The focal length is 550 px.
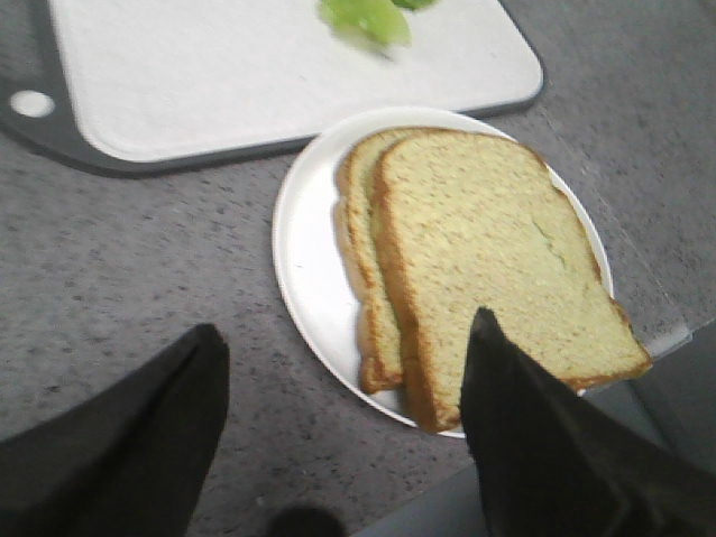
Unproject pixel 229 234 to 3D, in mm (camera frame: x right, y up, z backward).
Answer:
(-63, 17, -270)

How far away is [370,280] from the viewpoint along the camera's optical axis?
255mm

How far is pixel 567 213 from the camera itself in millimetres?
295

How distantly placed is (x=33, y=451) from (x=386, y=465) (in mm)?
194

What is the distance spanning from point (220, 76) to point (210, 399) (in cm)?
24.2

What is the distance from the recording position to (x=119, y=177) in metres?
0.27

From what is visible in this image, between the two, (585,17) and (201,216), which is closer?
(201,216)

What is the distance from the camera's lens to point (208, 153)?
27.9 cm

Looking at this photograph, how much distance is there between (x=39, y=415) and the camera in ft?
0.70

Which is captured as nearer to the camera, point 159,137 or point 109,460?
point 109,460

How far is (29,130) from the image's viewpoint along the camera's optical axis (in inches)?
10.19

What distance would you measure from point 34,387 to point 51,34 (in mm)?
184

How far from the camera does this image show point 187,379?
0.10 m

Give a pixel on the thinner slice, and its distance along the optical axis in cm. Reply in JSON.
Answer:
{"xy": [361, 244], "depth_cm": 26.0}

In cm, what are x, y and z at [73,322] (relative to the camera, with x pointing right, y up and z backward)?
(-11.8, -2.2, -23.2)

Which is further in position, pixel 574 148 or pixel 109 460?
pixel 574 148

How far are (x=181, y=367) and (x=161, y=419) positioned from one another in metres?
0.01

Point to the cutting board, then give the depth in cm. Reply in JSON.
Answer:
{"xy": [225, 76], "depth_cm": 30.5}

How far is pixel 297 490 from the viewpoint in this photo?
23.0 centimetres
